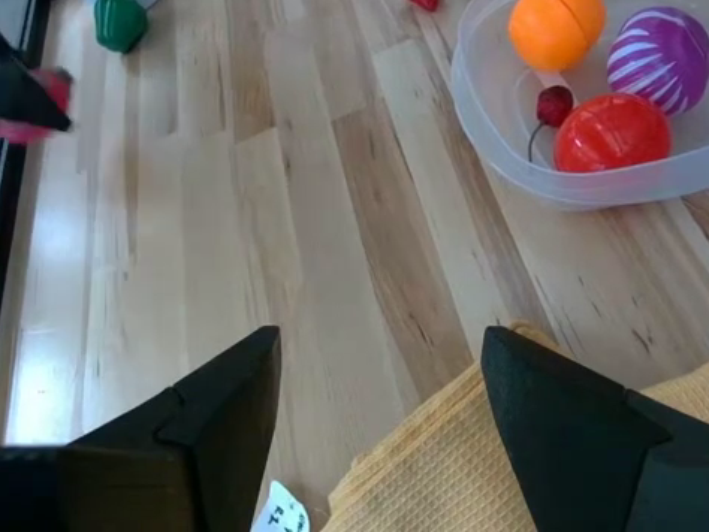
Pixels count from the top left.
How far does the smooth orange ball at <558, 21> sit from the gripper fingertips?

Approximately 25.8 cm

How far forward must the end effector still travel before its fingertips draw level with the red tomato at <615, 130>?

Approximately 15.7 cm

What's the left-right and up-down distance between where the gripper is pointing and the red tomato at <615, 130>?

12.5 cm right, then 3.8 cm up

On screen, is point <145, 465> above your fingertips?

No

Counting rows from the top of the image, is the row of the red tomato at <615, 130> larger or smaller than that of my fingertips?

Smaller

